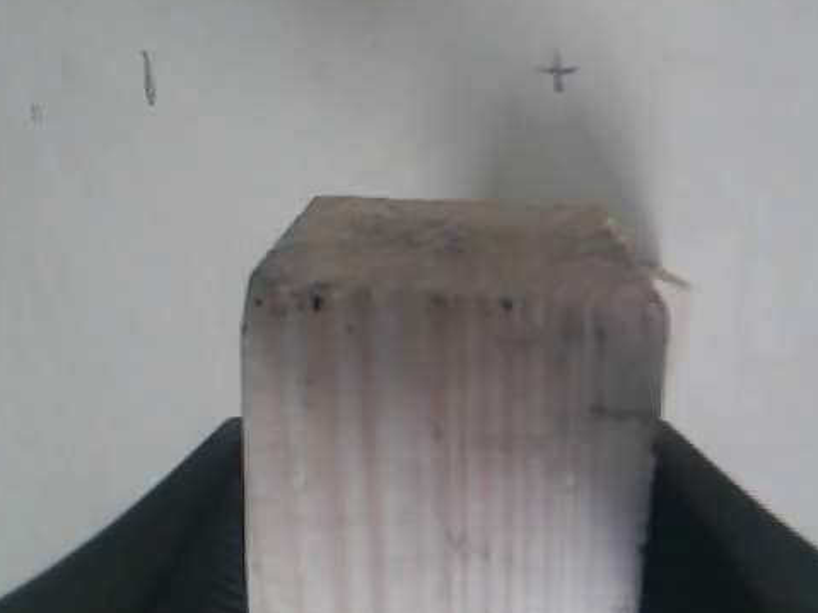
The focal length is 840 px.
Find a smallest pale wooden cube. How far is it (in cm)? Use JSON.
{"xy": [453, 361], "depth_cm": 8.9}
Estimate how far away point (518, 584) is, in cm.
7.6
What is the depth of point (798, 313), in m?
0.21
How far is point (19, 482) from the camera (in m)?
0.24
